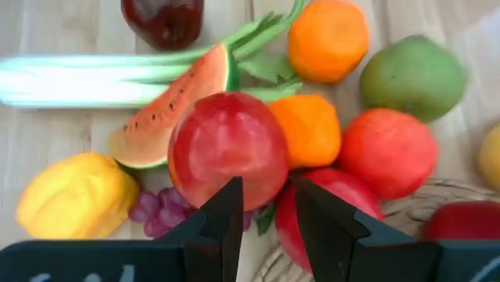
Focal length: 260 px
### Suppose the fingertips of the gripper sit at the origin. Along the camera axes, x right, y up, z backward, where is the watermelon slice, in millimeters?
-110, 20, -118

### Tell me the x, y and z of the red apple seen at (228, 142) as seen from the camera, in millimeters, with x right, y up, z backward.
-11, 0, -142

